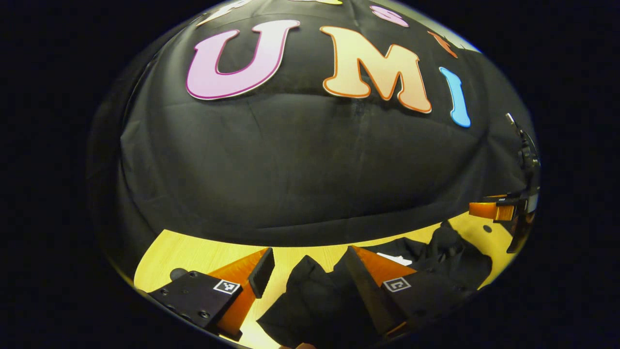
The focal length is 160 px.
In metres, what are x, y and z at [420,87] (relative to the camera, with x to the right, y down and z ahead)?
(0.304, -0.279, 0.267)

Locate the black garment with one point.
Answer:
(315,301)

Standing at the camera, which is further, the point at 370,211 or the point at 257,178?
the point at 370,211

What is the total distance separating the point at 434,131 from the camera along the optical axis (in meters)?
0.32

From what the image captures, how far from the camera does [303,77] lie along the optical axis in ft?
0.84

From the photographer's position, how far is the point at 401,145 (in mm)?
329

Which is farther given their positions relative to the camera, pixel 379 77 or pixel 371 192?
pixel 371 192

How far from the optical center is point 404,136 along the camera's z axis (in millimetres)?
320

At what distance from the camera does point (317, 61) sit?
0.24 m

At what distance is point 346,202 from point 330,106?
0.857 ft

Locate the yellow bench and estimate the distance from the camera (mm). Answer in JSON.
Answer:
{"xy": [193, 252], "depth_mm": 213}

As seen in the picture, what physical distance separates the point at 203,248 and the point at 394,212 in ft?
1.72

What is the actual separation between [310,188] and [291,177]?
5.2 centimetres

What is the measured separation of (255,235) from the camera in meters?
0.37

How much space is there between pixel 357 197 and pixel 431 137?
0.30 metres

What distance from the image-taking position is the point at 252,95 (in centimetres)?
25.8

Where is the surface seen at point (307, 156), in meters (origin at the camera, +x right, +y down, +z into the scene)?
(-0.006, -0.048, 0.320)

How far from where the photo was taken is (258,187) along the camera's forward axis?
13.19 inches
